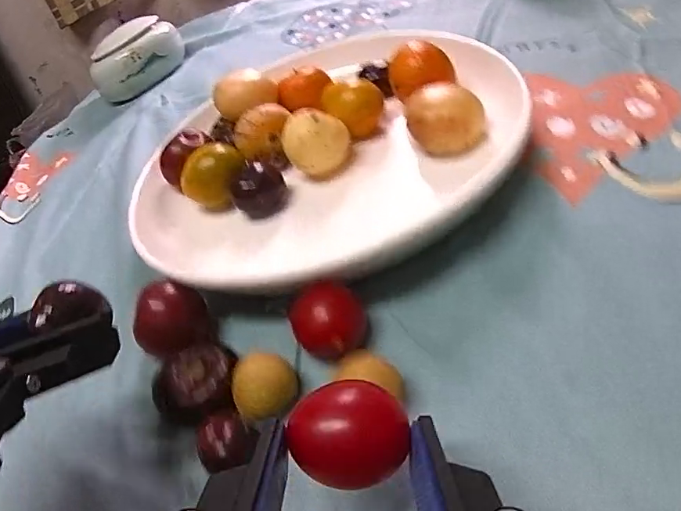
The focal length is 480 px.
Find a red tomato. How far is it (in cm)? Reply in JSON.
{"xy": [348, 435], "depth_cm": 11.4}
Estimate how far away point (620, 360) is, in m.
0.165
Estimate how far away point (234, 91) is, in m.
0.294
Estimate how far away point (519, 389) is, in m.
0.173
